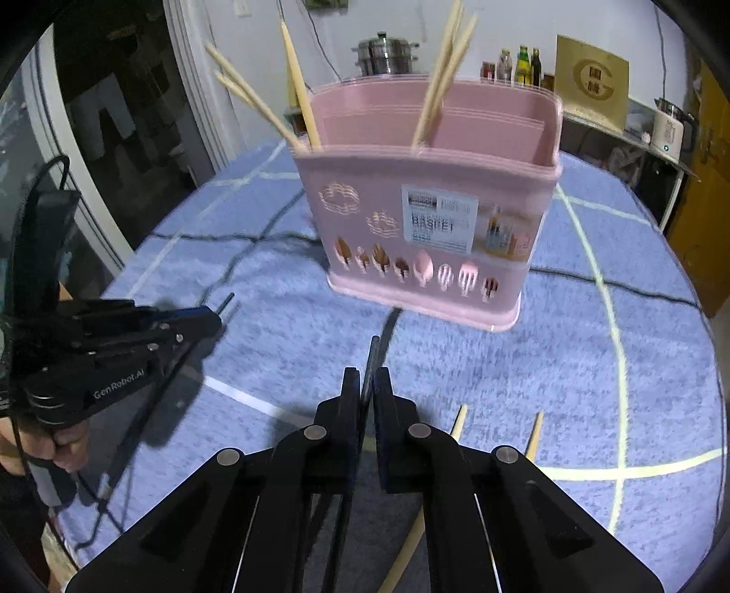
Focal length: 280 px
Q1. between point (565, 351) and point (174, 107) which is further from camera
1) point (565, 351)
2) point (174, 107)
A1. 2

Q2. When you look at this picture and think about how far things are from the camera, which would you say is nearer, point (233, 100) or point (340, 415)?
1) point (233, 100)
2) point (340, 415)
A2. 2

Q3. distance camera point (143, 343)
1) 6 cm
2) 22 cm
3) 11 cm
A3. 3

